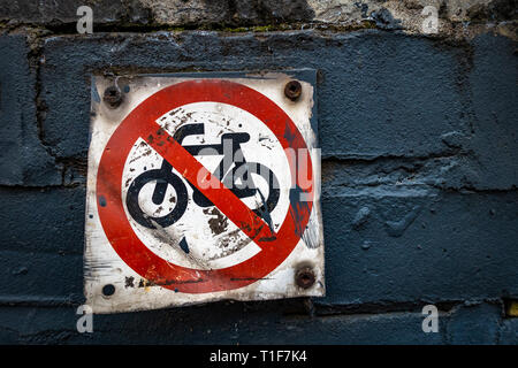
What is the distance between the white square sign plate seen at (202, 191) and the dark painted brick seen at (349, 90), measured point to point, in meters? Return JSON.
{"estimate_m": 0.092}

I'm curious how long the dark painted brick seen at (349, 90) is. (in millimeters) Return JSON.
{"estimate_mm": 214}

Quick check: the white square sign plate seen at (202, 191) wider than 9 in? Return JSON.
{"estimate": false}

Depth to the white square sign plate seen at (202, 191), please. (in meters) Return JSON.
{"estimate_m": 0.223}

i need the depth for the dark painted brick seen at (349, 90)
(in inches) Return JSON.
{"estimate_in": 9.5}

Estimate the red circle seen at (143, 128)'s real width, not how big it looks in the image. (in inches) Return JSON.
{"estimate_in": 4.1}

